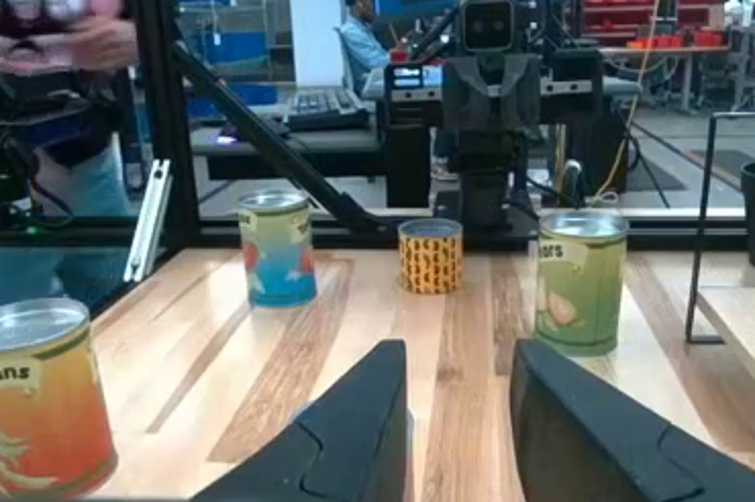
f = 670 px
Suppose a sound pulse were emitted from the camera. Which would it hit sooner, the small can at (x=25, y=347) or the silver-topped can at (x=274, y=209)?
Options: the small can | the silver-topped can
the small can
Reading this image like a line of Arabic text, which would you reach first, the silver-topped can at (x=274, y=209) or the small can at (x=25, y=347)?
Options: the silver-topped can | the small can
the silver-topped can
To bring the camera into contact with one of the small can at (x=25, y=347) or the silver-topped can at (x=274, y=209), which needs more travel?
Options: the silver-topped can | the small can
the silver-topped can
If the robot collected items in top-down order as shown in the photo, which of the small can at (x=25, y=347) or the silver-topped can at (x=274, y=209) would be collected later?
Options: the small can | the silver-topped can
the small can
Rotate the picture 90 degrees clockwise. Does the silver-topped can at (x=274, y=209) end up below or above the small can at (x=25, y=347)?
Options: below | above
below
